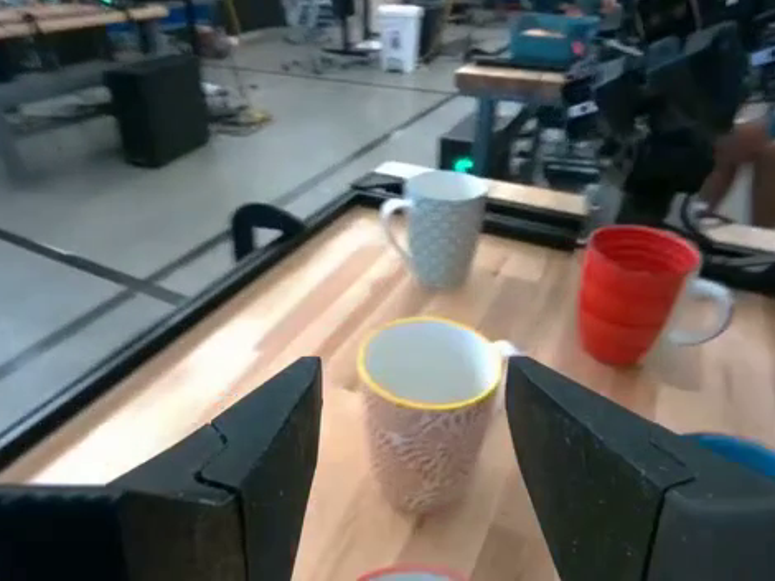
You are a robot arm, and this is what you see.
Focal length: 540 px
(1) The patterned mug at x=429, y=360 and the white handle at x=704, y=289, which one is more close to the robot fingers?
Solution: The patterned mug is the closer one.
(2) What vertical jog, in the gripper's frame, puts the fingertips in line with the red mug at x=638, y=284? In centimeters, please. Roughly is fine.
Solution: You'd move 8 centimeters down.
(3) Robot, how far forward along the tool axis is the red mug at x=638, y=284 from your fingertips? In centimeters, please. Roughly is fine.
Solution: It's 29 centimeters.
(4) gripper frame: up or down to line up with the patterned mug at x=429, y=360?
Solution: Shift down.
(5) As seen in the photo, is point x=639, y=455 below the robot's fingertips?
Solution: Yes.
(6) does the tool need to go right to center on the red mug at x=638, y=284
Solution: yes
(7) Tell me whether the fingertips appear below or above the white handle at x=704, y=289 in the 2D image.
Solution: In the 2D image, the fingertips are below the white handle at x=704, y=289.
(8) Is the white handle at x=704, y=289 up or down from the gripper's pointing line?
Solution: You'd move down.
